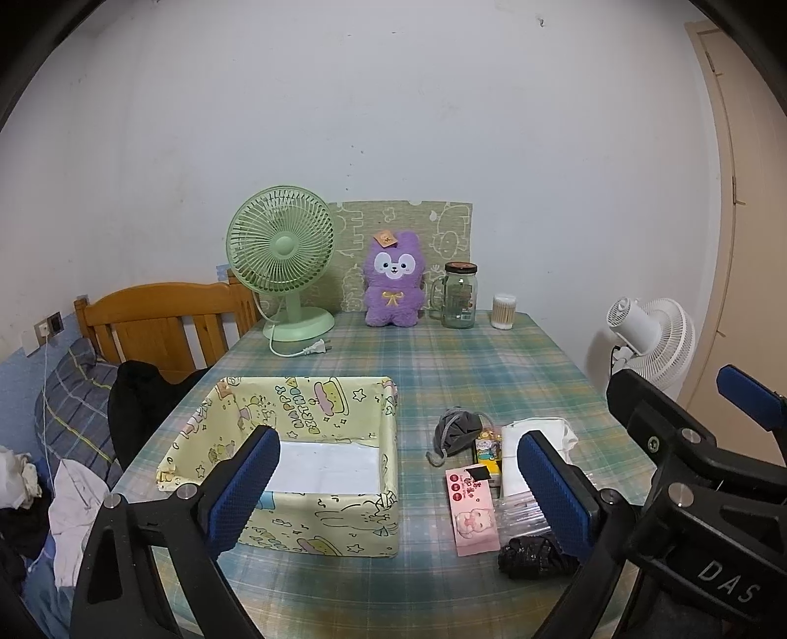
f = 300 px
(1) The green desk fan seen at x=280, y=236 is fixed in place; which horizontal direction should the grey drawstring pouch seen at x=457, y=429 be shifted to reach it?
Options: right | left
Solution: left
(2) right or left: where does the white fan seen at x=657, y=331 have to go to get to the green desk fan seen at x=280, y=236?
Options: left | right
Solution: left
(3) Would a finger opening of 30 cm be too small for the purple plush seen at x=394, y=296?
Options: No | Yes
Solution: No
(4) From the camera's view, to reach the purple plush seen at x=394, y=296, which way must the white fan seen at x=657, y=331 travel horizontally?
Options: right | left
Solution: left
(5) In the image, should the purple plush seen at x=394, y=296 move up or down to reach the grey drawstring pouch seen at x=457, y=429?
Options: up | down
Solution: down
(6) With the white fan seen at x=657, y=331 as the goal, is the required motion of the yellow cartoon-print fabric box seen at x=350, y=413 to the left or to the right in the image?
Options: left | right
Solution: right
